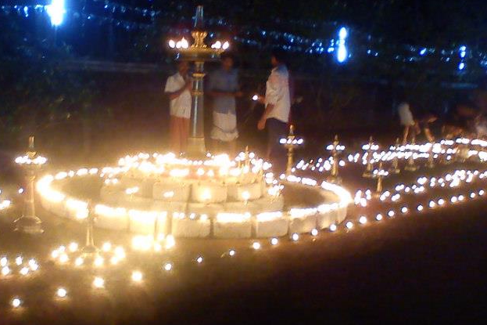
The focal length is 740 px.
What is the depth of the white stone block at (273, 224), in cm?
799.2
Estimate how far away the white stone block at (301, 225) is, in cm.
820.3
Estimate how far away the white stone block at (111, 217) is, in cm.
817.2
